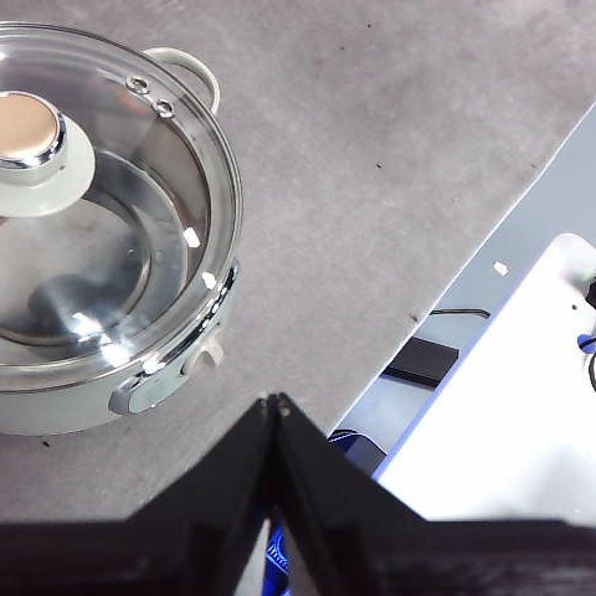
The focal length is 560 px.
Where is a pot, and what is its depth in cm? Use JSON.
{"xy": [30, 402], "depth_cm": 29.7}
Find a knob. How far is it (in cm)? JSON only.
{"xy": [20, 149], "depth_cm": 27.2}
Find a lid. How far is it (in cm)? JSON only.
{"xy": [129, 186], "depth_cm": 43.1}
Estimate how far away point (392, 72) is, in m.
0.622
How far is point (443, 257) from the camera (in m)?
0.544
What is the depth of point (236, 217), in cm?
34.9
